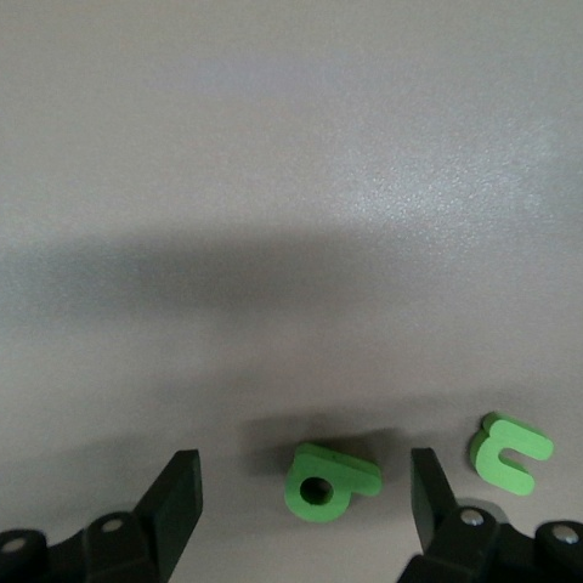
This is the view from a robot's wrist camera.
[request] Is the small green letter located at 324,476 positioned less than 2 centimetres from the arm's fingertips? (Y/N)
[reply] Y
